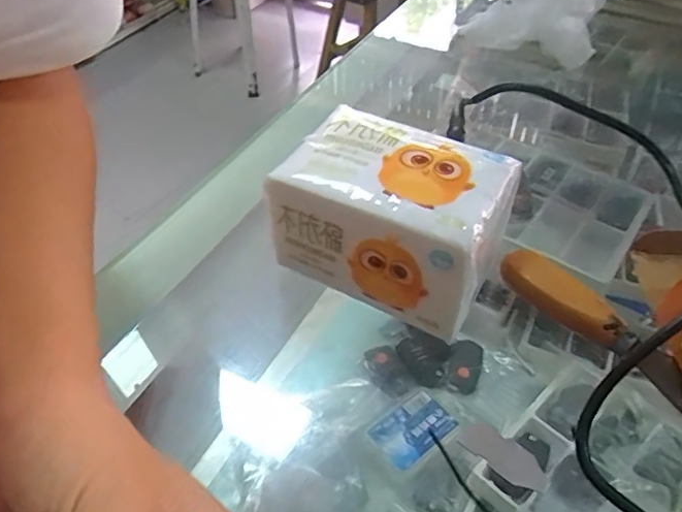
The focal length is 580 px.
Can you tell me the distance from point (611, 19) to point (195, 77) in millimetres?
1811

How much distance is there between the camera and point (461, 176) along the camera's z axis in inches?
11.62

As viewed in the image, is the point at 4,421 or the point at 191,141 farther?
the point at 191,141

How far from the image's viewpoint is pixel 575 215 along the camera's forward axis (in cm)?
66.1

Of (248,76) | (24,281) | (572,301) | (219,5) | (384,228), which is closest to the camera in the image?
(24,281)

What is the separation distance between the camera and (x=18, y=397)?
175mm

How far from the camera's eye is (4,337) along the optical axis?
0.638 feet

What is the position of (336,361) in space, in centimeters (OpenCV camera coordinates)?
(-0.5, 13.5, 73.2)

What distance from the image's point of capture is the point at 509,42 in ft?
1.74

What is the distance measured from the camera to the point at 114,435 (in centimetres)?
17.5

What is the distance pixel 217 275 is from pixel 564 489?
0.50m

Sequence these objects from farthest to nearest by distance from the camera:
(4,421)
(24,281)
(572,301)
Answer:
(572,301) → (24,281) → (4,421)

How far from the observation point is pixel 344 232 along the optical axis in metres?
0.30

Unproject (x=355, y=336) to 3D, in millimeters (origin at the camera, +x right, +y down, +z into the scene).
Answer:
(18, 100, 715)

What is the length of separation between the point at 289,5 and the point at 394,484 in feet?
6.63

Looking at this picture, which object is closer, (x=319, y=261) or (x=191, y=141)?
(x=319, y=261)

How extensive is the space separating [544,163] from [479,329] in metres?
0.22

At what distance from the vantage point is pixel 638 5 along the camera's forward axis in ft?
2.03

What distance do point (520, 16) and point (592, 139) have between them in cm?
22.8

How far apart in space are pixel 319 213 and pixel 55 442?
0.560ft

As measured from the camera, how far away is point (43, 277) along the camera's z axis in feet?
0.72

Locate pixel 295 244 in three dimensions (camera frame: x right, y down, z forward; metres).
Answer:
(-0.025, -0.007, 0.323)

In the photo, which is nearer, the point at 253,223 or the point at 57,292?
the point at 57,292
